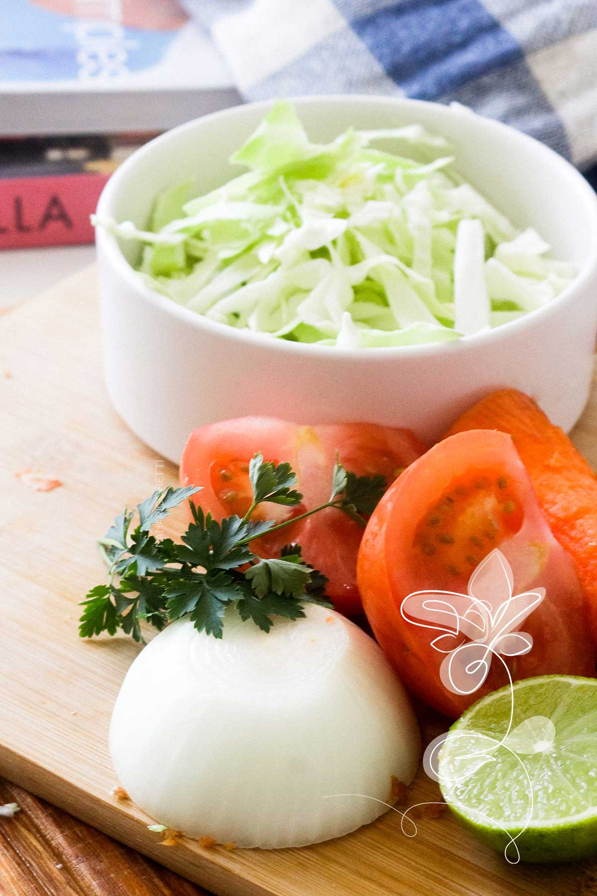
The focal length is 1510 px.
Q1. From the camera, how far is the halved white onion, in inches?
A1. 13.7 inches

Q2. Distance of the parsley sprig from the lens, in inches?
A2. 14.6 inches

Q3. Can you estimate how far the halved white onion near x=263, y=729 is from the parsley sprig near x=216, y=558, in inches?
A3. 1.8 inches

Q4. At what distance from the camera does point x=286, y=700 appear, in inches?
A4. 13.8 inches

